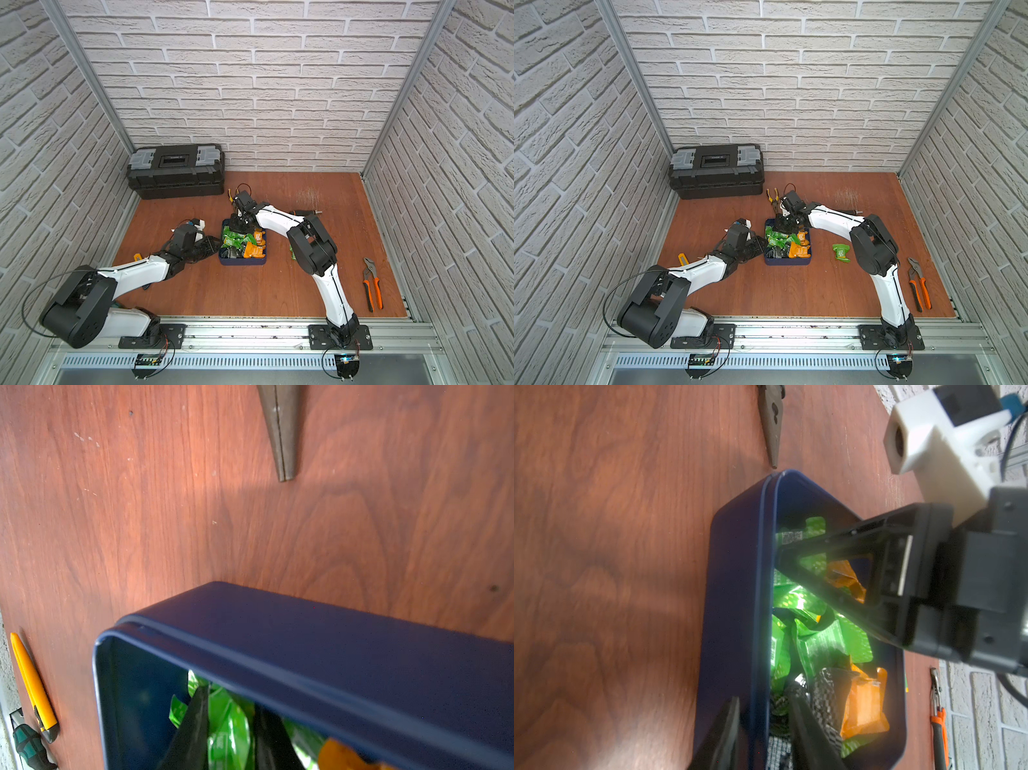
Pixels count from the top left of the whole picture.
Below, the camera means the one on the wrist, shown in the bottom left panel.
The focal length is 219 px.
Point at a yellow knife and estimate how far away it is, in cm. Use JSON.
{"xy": [32, 684], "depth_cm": 30.0}
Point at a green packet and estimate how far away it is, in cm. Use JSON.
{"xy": [231, 724], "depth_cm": 7.4}
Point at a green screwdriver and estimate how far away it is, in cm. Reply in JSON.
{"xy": [32, 748], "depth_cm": 35.6}
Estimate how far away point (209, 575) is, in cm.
11.9
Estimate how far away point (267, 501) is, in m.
0.095
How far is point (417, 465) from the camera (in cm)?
6.9
